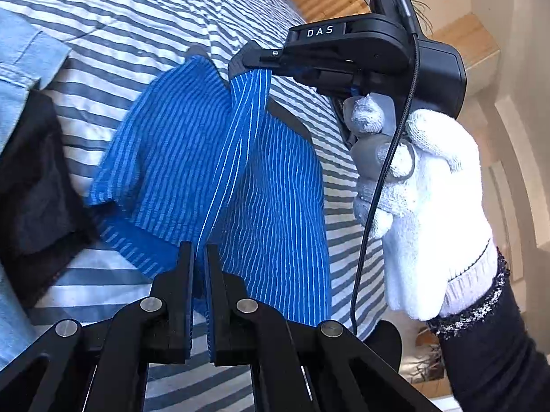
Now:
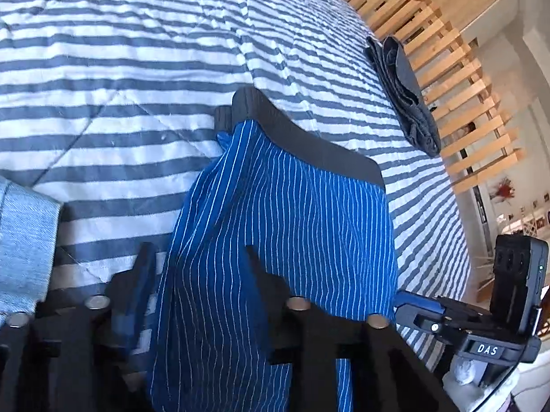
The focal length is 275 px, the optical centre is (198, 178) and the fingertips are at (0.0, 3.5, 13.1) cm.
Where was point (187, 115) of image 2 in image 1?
[158, 48]
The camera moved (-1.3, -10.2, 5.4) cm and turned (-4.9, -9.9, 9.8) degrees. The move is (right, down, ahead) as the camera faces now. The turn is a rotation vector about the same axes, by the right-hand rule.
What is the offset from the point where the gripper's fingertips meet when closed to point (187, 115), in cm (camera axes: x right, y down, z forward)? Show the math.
Same point in image 1: (158, 48)
Lens distortion: too large to triangulate
Depth ≈ 18.8 cm
Right of the camera = (x − centre x) × depth ÷ focal length = (187 − 198) × 18.8 ÷ 275 = -0.8 cm
Down from the camera = (y − centre y) × depth ÷ focal length = (115 − 178) × 18.8 ÷ 275 = -4.3 cm
Offset = (right, down, depth) − fingertips = (-0.8, -4.3, 18.8) − (0.0, 3.5, 13.1) = (-0.8, -7.8, 5.7) cm
If I closed now, would that point be between the fingertips? no
